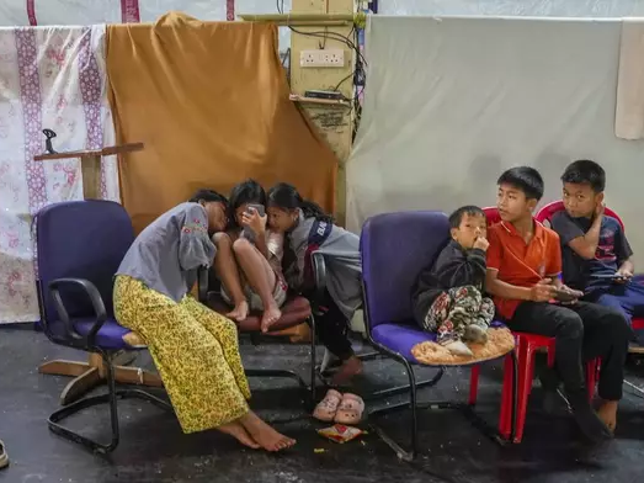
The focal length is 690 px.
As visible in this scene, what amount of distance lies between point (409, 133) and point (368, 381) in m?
1.29

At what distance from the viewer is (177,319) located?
2632 mm

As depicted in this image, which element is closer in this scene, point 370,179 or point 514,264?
point 514,264

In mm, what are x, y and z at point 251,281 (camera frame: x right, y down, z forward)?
(-294, 168, 2923)

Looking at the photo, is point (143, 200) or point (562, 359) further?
point (143, 200)

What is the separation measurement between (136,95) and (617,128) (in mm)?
2515

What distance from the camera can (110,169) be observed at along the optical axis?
3861mm

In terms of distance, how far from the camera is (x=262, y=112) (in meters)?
3.66

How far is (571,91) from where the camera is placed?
3.52 metres

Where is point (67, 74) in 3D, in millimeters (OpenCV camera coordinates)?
(-1363, -893, 3764)

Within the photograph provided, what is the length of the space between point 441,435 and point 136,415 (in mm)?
1299

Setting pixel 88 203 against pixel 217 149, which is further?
pixel 217 149

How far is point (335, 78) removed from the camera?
11.8ft

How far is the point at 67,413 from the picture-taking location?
2.97m

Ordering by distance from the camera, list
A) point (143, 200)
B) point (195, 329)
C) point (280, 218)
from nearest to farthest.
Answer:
point (195, 329) → point (280, 218) → point (143, 200)

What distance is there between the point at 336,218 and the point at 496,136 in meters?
0.96

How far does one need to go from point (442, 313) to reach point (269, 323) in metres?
0.71

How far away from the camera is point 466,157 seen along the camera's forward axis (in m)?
3.62

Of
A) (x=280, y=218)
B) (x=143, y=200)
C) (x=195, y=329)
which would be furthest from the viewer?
(x=143, y=200)

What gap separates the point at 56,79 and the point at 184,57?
73cm

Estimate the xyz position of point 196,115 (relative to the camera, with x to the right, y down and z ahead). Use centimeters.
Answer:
(-66, -67, 369)

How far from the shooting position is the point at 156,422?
294 centimetres

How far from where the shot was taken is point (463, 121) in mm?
3591
